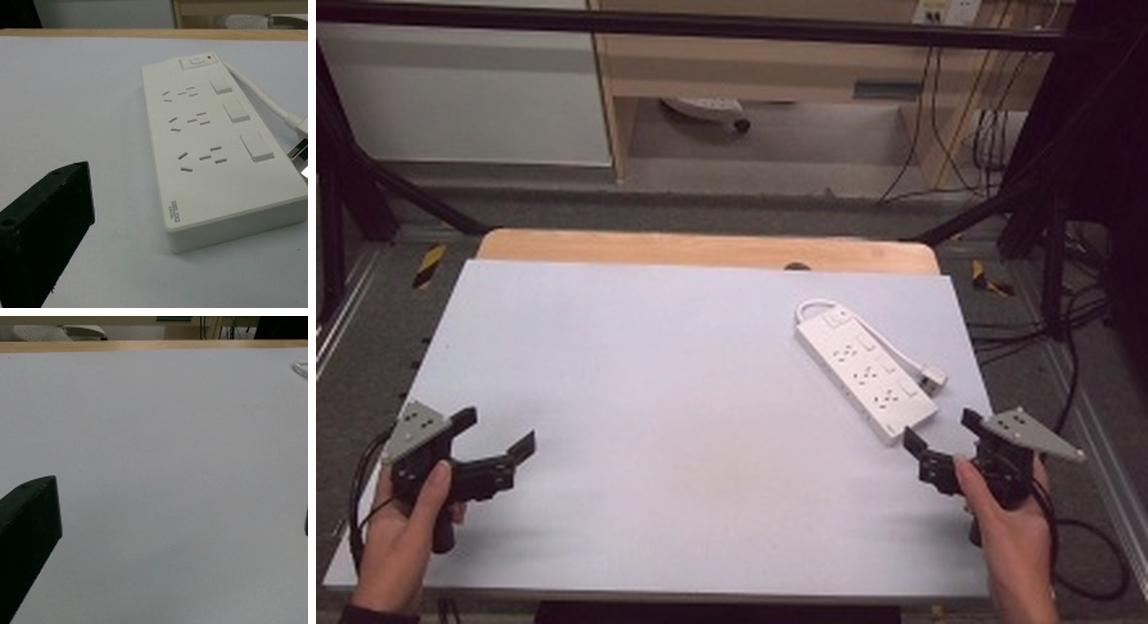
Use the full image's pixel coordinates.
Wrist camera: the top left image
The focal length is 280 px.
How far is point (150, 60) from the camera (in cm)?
37.4
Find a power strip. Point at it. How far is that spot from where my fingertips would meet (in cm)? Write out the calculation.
Where the fingertips would meet: pixel (213, 170), depth ≈ 11.2 cm
Power strip: pixel (214, 140), depth ≈ 19.9 cm
Forward = object depth - fingertip depth = 19.9 - 11.2 = 8.7 cm
Right of the fingertips ≈ 0.8 cm
Down from the fingertips ≈ -1.6 cm
Straight-line distance = sqrt(forward^2 + right^2 + down^2) = sqrt(8.7^2 + 0.8^2 + (-1.6)^2) = 8.9 cm
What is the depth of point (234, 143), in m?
0.195
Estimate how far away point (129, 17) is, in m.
1.561
